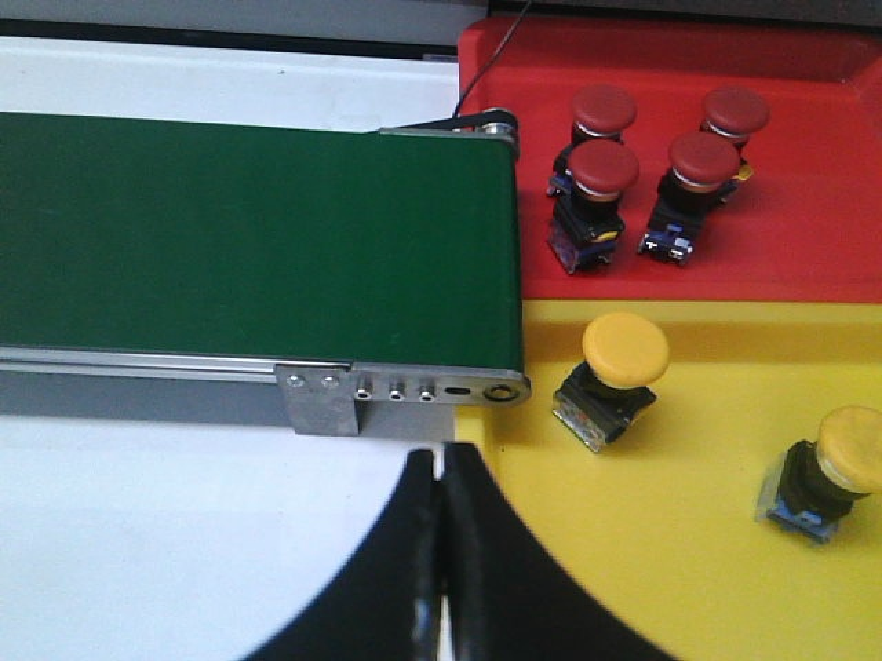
Input: How wide is the yellow button at pixel (x=626, y=350) from the gripper's point of view? [cm]
Output: Approximately 3.7 centimeters.
Input: What's the camera depth reading for the yellow tray at pixel (x=648, y=519)? [cm]
Output: It's 33.0 centimeters away.
Input: How wide is the red button at pixel (x=604, y=109), for grasping purposes? [cm]
Output: Probably around 3.6 centimeters.
Input: In terms of depth, which comes first from the camera: the yellow button at pixel (x=626, y=350) or the red tray at pixel (x=797, y=237)?
Output: The yellow button is closest.
Input: How far from the camera would you say the red button at pixel (x=604, y=109) is? [cm]
Output: Depth: 38.8 centimeters.
